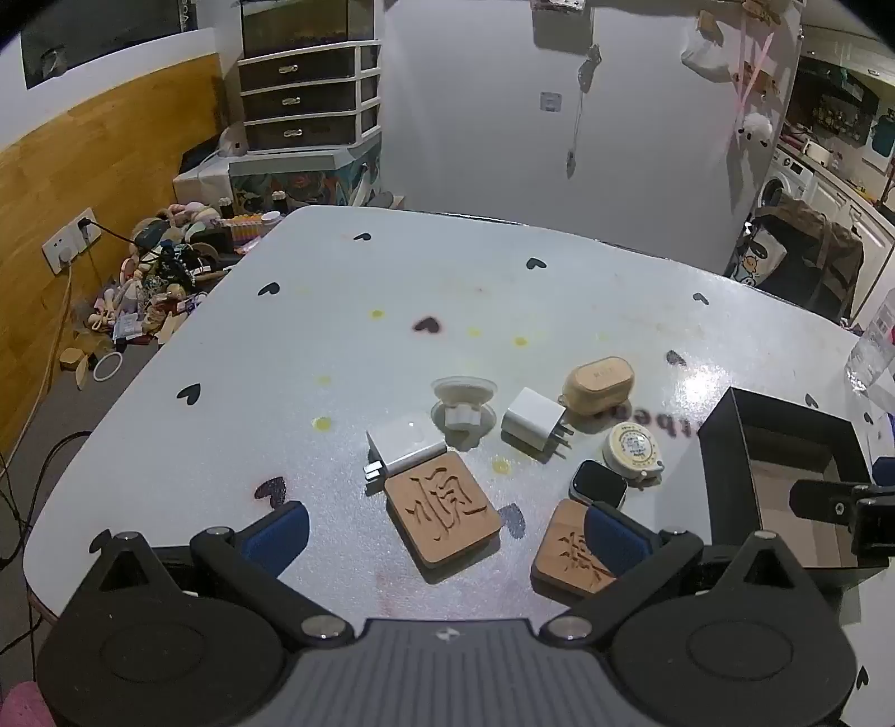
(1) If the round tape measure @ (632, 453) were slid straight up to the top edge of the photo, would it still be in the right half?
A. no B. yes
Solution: B
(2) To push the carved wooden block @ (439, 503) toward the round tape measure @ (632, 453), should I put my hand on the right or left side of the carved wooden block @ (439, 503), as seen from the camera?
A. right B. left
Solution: B
